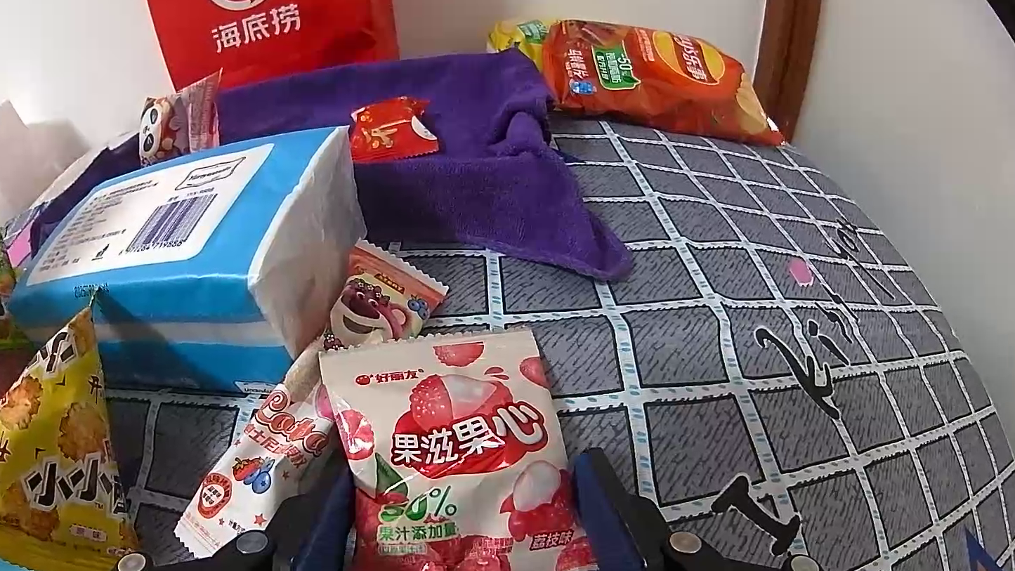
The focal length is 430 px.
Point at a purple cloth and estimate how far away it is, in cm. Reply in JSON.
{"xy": [498, 187], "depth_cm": 16.5}
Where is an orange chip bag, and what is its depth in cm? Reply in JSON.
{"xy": [662, 80], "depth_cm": 24.8}
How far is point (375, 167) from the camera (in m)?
0.17
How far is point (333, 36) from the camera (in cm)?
29.6
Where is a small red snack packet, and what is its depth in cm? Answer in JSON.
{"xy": [388, 130], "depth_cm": 23.4}
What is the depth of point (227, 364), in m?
0.12
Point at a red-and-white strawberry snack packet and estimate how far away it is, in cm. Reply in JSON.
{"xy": [451, 438], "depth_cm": 10.6}
